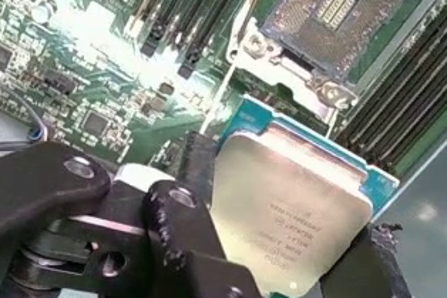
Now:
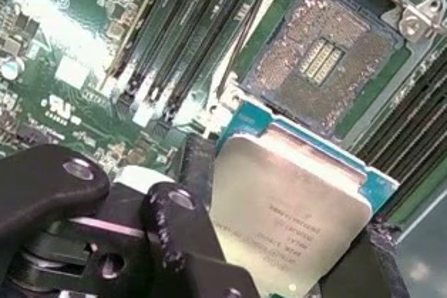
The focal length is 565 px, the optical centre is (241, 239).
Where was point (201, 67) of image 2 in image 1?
[223, 12]
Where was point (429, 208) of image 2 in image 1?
[437, 152]
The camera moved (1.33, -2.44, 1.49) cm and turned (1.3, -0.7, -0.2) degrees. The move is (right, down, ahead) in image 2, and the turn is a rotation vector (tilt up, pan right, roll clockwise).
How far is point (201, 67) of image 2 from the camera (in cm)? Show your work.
Match in image 1: (223, 12)
Lens distortion: small
Corrected for the turn = (223, 12) rotated by (-1.3, 0.7, 0.2) degrees = (231, 27)
Shift in y = 27 - 67 = -40 px
Pixels from centre = 27 - 239 = -212 px
Depth = (focal length · move down - pixels from centre · move ahead) / shift = (565 · (-2.44) - (-212) · 1.49) / (-40) = (-1378.6 - (-315.88)) / (-40) = -1062.72 / (-40) = 26.6 cm
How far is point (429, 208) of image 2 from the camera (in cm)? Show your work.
Match in image 1: (437, 152)
Lens distortion: small
Corrected for the turn = (437, 152) rotated by (-1.3, 0.7, 0.2) degrees = (444, 165)
Shift in y = 165 - 208 = -43 px
Pixels from centre = 165 - 239 = -74 px
Depth = (focal length · move down - pixels from centre · move ahead) / shift = (565 · (-2.44) - (-74) · 1.49) / (-43) = (-1378.6 - (-110.26)) / (-43) = -1268.34 / (-43) = 29.5 cm
